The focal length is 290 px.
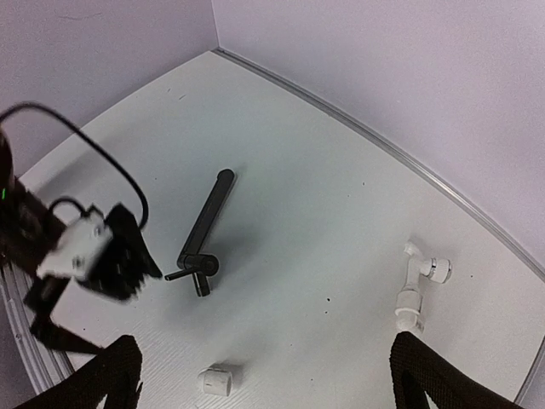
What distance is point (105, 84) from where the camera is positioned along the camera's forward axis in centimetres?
67.8

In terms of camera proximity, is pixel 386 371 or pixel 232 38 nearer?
pixel 386 371

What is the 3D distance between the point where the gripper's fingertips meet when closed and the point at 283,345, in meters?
0.323

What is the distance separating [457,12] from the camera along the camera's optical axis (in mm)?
307

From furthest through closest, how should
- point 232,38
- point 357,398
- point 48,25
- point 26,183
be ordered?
point 232,38 > point 26,183 > point 48,25 > point 357,398

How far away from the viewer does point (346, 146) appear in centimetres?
57.0

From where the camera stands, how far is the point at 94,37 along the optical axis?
57.0cm

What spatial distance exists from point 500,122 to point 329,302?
0.404 m

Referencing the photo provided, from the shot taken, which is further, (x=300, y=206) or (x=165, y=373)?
(x=300, y=206)

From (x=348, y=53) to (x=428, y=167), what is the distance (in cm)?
28.5

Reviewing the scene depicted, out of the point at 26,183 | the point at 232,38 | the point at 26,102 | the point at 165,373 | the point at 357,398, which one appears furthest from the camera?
the point at 232,38

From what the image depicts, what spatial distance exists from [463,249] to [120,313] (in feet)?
1.936

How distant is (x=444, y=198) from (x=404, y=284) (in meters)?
0.198

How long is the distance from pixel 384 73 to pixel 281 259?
0.394 meters

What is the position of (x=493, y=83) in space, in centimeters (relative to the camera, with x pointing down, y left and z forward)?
(-18.8, -35.1, 33.3)

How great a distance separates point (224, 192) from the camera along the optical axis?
50.8 centimetres

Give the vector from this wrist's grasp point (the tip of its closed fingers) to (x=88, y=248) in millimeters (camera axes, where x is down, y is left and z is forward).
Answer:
(-20, 130, 90)

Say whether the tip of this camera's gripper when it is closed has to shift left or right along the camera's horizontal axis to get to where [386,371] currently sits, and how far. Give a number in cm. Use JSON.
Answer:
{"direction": "right", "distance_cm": 16.7}

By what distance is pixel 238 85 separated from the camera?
0.704m

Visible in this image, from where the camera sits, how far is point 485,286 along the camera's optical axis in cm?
39.0

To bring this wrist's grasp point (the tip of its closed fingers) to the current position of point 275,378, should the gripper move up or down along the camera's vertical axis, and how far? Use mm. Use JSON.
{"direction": "down", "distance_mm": 187}

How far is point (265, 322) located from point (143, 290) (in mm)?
203

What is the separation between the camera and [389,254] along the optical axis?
0.441 meters

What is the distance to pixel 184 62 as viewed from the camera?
81.9 centimetres

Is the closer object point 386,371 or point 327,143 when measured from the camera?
point 386,371

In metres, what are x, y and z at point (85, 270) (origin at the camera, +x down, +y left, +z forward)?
(0.049, 0.135, 0.187)

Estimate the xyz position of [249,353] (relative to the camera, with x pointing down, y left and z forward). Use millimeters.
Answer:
(208, 24, 377)
